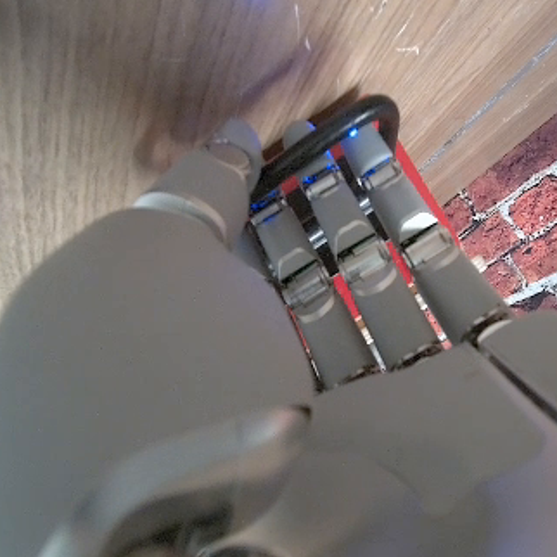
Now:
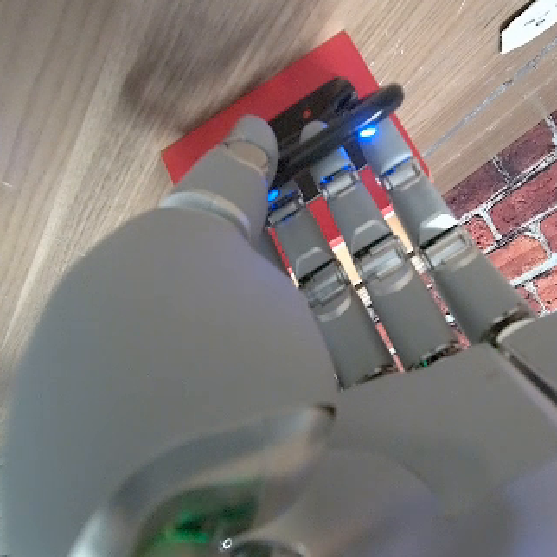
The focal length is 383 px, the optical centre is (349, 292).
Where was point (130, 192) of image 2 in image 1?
[75, 226]
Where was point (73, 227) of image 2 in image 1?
[18, 274]
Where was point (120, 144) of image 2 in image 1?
[22, 174]
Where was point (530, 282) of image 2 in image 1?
out of view
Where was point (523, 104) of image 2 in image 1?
out of view
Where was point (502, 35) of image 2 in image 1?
out of view
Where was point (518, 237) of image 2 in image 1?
out of view
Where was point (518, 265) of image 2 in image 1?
out of view
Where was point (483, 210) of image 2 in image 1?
out of view
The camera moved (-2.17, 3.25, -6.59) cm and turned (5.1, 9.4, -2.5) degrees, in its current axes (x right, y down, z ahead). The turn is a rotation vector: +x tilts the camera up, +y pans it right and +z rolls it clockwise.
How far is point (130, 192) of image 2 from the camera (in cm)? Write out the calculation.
Same point in image 1: (75, 226)
Lens distortion: small, but non-square pixels can throw off triangulation
Depth ~ 21.1 cm
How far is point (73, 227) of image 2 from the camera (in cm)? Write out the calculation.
Same point in image 1: (18, 274)
Lens distortion: small
Without the rotation = (18, 274) rotated by (-5.1, -9.4, 2.5) degrees = (-110, 289)
Parallax in x = -110 - 73 = -183 px
Pixels from centre = -110 - 349 = -459 px
Depth = (focal length * move right - pixels from centre * move ahead) / parallax = (383 * (-2.17) - (-459) * (-6.59)) / (-183) = (-831.11 - 3024.81) / (-183) = -3855.92 / (-183) = 21.1 cm
